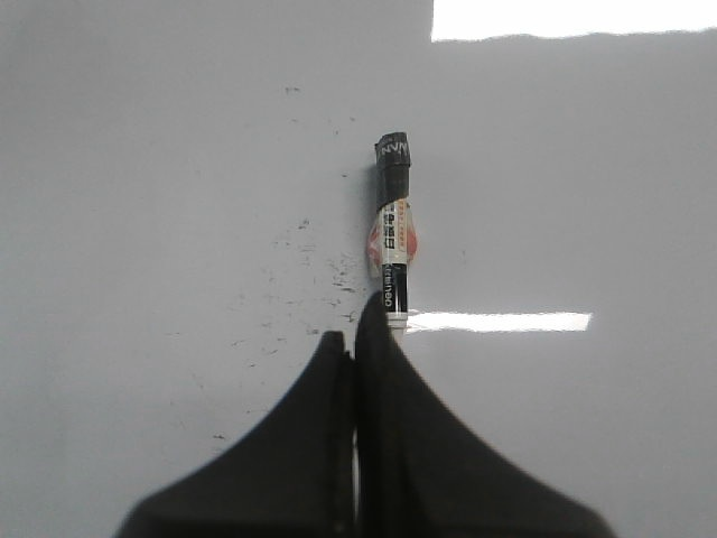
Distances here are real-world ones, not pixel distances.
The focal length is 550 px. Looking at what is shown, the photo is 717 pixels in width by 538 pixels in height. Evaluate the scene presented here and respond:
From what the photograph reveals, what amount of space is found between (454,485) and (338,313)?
0.892 feet

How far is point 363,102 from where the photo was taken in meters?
0.362

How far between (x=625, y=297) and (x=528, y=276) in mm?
59

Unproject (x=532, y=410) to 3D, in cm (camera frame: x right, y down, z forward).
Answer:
(10.1, 9.7, 32.3)

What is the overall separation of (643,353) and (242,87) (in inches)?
11.81

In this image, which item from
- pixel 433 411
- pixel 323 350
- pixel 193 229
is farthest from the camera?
pixel 193 229

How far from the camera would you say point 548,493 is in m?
0.064

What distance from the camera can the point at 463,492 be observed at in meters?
0.063

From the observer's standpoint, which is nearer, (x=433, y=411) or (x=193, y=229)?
(x=433, y=411)

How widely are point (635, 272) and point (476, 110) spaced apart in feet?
0.464

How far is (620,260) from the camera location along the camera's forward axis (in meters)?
0.340

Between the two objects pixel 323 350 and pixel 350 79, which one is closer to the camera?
pixel 323 350

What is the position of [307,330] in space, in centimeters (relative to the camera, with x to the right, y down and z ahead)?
(-3.2, 5.2, 33.4)

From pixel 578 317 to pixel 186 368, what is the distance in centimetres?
23.8

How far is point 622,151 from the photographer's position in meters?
0.353

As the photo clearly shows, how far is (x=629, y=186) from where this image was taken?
0.348m

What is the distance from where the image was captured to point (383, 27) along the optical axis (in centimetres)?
37.1

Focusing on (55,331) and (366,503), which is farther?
(55,331)

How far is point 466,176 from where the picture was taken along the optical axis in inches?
13.85

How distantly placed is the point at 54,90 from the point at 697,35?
0.426m

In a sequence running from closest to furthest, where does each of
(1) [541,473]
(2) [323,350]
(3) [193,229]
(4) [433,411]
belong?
(4) [433,411], (2) [323,350], (1) [541,473], (3) [193,229]

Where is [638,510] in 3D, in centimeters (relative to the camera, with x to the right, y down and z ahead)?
(15.7, 15.0, 31.3)

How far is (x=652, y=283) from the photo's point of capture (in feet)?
1.105
